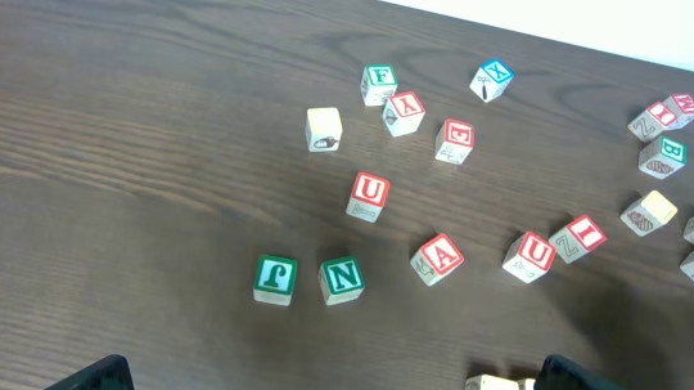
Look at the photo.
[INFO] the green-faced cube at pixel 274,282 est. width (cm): 2.9
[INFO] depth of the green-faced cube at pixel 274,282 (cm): 32.8
